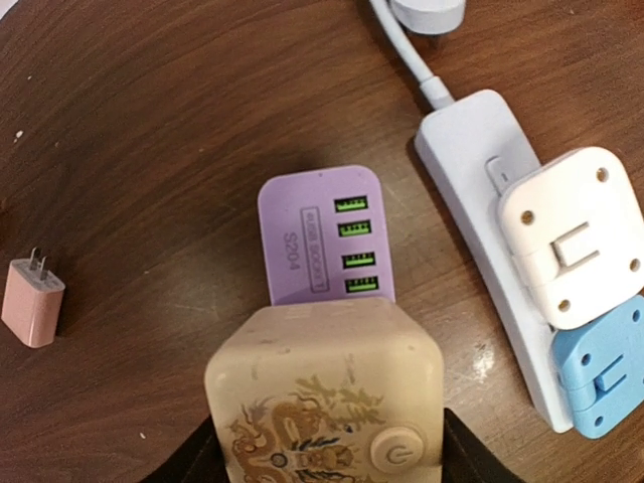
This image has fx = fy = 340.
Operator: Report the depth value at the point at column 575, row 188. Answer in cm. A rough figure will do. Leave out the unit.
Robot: 10
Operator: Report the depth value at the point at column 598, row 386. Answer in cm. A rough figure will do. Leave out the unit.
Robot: 12
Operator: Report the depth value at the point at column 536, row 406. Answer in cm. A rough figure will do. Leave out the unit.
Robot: 15
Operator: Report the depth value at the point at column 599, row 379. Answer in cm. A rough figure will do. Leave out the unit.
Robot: 12
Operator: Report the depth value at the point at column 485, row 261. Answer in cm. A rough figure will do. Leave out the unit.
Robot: 14
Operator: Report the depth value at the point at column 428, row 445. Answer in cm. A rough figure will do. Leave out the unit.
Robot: 7
